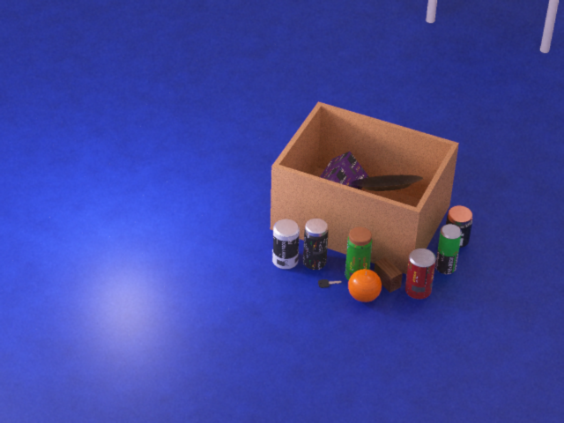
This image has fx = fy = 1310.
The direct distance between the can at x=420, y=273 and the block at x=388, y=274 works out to 0.10 metres.
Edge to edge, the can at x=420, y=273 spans 0.06 metres.
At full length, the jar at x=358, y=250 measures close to 0.11 metres.
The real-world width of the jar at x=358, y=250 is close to 0.06 metres.
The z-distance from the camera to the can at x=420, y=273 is 3.25 metres.
